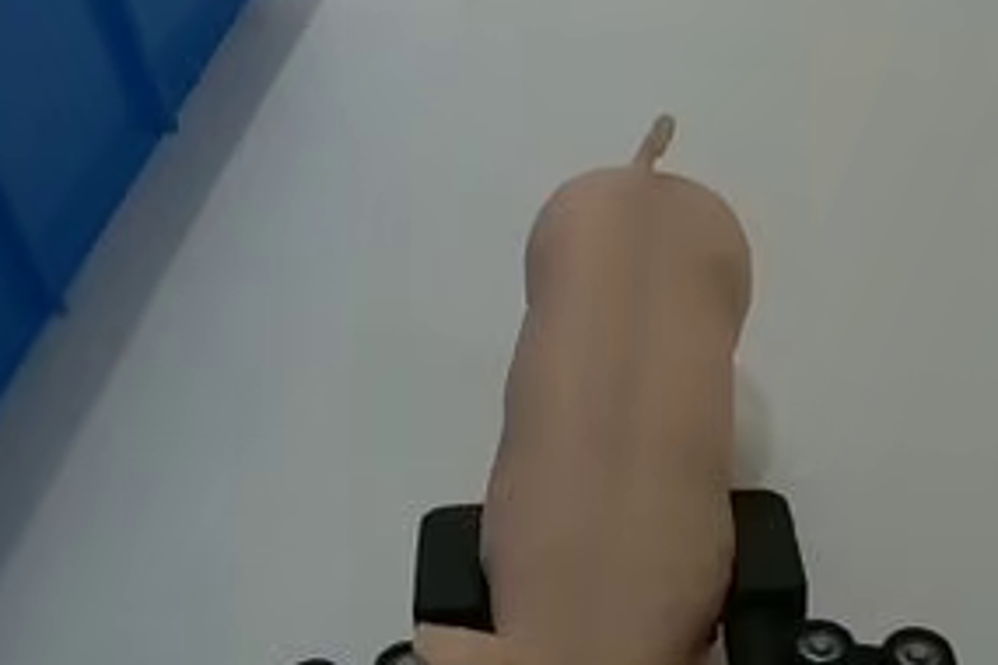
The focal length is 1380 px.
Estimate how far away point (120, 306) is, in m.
0.23
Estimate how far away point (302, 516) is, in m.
0.20
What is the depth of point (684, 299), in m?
0.17
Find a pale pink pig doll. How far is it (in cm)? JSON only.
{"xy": [614, 470], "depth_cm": 15.9}
